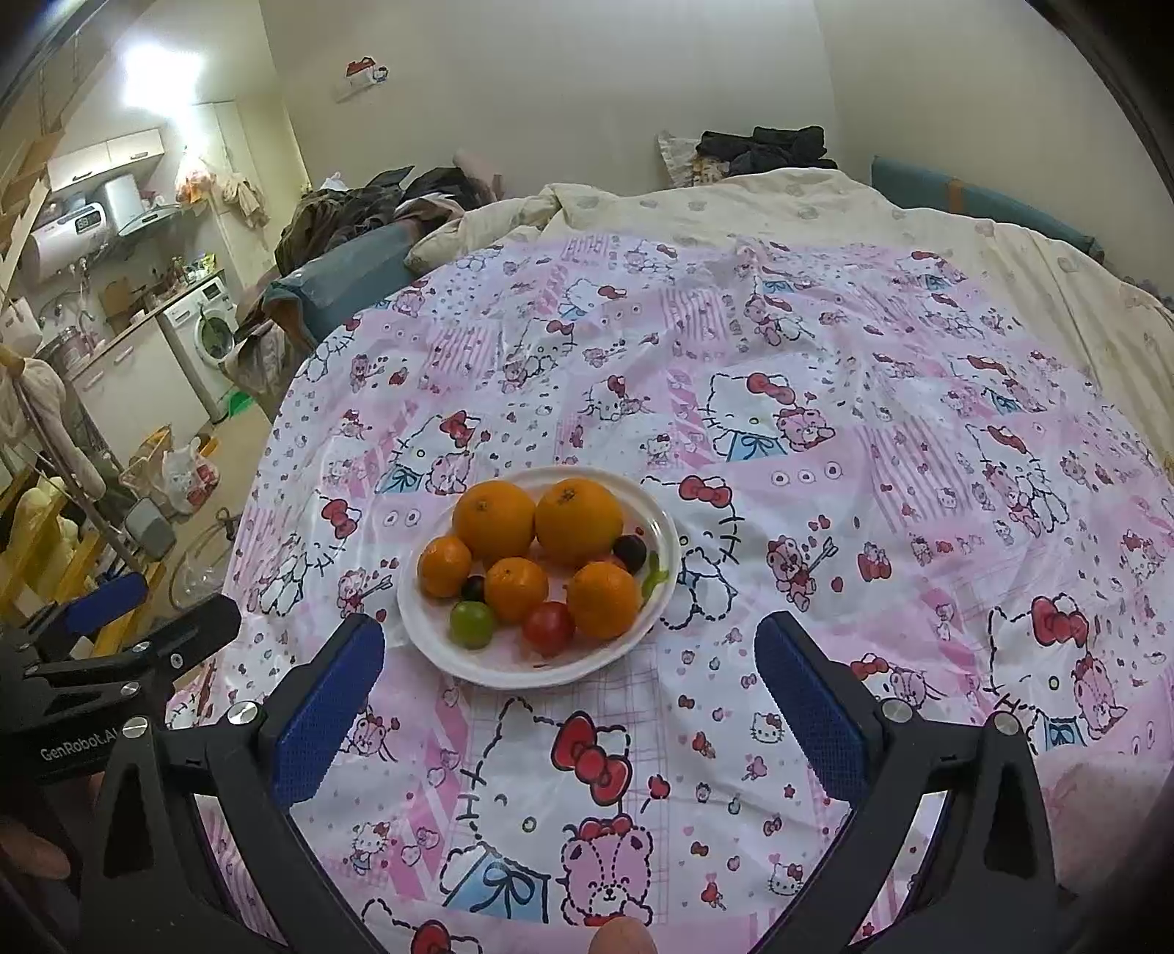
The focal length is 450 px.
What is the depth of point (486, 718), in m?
0.250
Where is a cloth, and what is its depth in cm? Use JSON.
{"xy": [768, 150], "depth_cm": 107.6}
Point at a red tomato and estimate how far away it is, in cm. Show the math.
Pixel: (548, 627)
Opposite edges: (532, 646), (568, 609)
Size in pixels = sqrt((568 - 532)^2 + (646 - 609)^2) = 52 px
True size ≈ 3.2 cm
Distance = focal length * true size / size in pixels = 450 * 3.2 / 52 = 27.7 cm
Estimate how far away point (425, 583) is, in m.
0.300
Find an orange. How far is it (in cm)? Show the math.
Pixel: (601, 594)
Opposite edges: (572, 577), (632, 623)
Size in pixels = sqrt((632 - 572)^2 + (623 - 577)^2) = 76 px
True size ≈ 4.4 cm
Distance = focal length * true size / size in pixels = 450 * 4.4 / 76 = 26.1 cm
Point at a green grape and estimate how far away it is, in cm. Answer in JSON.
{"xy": [470, 621], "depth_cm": 27.9}
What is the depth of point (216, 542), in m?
1.238
